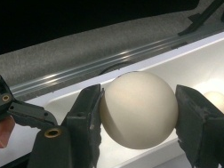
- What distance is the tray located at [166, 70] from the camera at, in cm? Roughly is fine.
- 25 centimetres from the camera.
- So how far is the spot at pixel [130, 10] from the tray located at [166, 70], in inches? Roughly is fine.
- roughly 42 inches
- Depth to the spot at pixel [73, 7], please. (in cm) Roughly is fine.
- 110 centimetres, roughly.
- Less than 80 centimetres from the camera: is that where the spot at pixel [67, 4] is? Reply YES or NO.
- NO.
